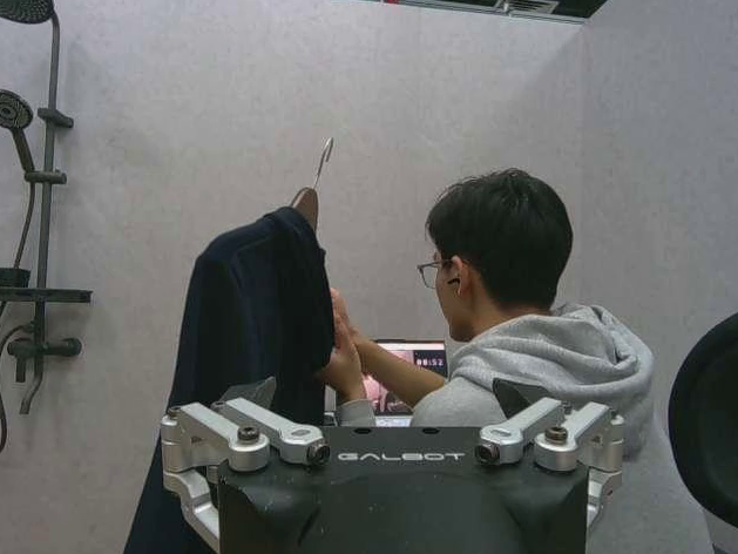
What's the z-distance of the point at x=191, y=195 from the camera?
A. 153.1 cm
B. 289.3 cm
A. 153.1 cm
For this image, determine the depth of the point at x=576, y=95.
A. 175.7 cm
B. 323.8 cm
A. 175.7 cm
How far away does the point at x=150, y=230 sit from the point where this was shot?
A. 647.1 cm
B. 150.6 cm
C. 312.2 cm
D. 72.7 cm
B. 150.6 cm
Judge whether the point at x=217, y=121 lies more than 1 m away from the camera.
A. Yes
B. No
A. Yes
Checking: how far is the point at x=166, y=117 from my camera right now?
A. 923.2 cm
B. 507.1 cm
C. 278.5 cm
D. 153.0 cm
D. 153.0 cm
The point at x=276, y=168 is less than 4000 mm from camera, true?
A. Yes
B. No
A. Yes
